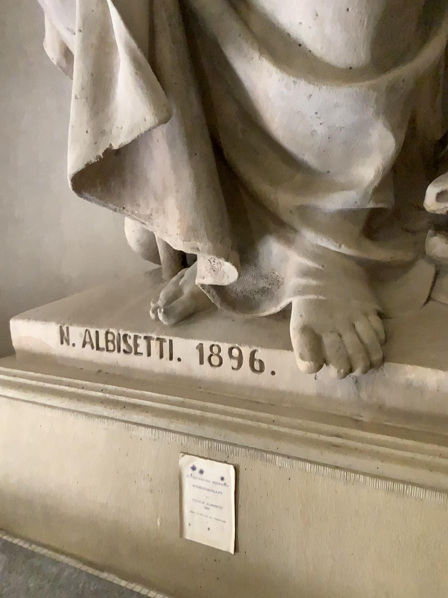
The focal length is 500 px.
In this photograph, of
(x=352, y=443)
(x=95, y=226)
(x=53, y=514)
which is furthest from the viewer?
(x=95, y=226)

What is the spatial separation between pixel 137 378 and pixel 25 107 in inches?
59.4

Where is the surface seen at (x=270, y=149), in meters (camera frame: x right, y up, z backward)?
(0.10, 0.33, -1.11)

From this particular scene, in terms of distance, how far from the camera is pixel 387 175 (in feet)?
3.48

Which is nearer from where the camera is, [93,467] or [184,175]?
[184,175]

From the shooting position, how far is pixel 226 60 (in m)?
0.99

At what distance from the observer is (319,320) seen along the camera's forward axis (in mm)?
1040

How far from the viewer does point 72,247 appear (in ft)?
7.50

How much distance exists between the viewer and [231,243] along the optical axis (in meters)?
1.09

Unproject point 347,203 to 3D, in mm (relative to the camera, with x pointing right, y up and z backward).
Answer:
(258, 198, -1051)

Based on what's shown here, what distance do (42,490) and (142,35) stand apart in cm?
118

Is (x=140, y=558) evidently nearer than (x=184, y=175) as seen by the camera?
No

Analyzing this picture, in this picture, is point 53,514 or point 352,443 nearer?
point 352,443

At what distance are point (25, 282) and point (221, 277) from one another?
1.47 metres

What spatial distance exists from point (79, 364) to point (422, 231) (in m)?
0.96

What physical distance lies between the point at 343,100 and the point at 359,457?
2.22 ft

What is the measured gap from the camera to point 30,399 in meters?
1.38

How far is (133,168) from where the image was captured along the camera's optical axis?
3.66 feet

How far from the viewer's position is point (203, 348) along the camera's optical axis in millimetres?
1201

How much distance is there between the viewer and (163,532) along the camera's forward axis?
3.98 ft

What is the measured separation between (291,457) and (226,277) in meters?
0.41

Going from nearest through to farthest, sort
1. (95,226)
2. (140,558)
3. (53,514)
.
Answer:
(140,558) → (53,514) → (95,226)

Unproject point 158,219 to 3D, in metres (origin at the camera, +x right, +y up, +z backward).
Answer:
(-0.15, 0.17, -1.11)
